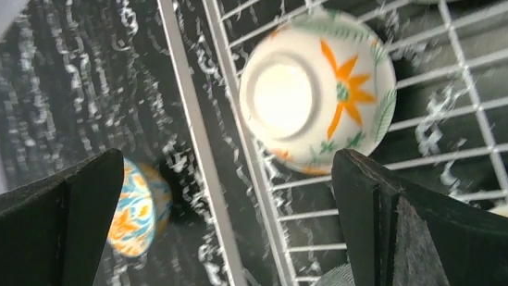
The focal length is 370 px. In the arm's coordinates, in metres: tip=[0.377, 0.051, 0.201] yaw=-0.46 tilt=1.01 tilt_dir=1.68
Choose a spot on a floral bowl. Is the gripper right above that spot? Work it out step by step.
Floral bowl: pixel (317, 94)
Spot straight below the gripper: (333, 131)
Gap right in the image ≈ -0.007 m
Gap up in the image ≈ 0.023 m
Image right, in the arm's axes = (cos(yaw), sin(yaw)) = (cos(-0.46), sin(-0.46)) = (0.896, -0.444)
Image up, in the arm's axes = (-sin(yaw), cos(yaw)) = (0.444, 0.896)
Move = gap right × image right + gap up × image up = -0.007 × (0.896, -0.444) + 0.023 × (0.444, 0.896) = (0.004, 0.024) m
Goal = tip + move = (0.377, 0.051) + (0.004, 0.024) = (0.381, 0.075) m
Length of the move = √(0.004² + 0.024²) = 0.024 m
Lined up (within 0.02 m)? 0.024 ≥ 0.02, so no
